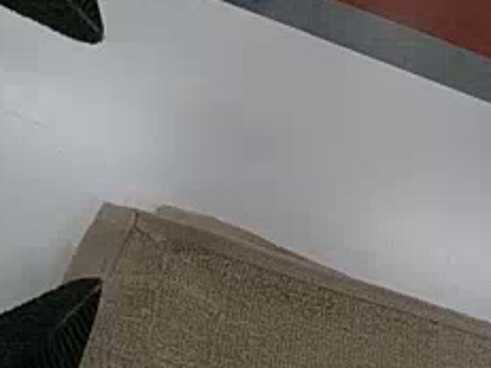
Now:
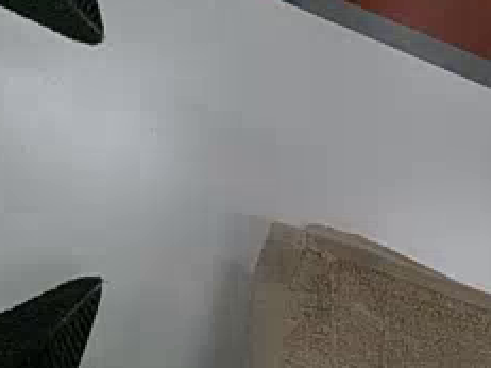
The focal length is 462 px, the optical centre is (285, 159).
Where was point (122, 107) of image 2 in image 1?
[50, 127]
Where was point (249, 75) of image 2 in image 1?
[194, 85]
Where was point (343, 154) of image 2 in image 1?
[294, 167]
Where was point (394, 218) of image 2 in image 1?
[348, 234]
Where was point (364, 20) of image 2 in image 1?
[344, 14]
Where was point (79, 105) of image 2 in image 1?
[1, 127]
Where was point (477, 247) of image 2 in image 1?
[437, 261]
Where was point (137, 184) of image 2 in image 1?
[62, 212]
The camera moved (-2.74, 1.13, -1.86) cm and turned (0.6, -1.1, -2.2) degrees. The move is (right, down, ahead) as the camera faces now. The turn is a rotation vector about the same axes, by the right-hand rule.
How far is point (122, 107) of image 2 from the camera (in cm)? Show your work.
Same point in image 1: (50, 127)
Lens distortion: small
Without the rotation = (50, 127) rotated by (-0.6, 1.1, 2.2) degrees = (63, 123)
Parallax in x = 63 - 122 = -59 px
Pixels from centre = 63 - 285 = -222 px
Depth = (focal length * move right - pixels from centre * move ahead) / parallax = (462 * (-2.74) - (-222) * (-1.86)) / (-59) = (-1265.88 - 412.92) / (-59) = -1678.8 / (-59) = 28.5 cm
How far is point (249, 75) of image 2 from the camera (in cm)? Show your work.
Same point in image 1: (194, 85)
Lens distortion: small
Without the rotation = (194, 85) rotated by (-0.6, 1.1, 2.2) degrees = (206, 87)
Parallax in x = 206 - 249 = -43 px
Pixels from centre = 206 - 285 = -79 px
Depth = (focal length * move right - pixels from centre * move ahead) / parallax = (462 * (-2.74) - (-79) * (-1.86)) / (-43) = (-1265.88 - 146.94) / (-43) = -1412.82 / (-43) = 32.9 cm
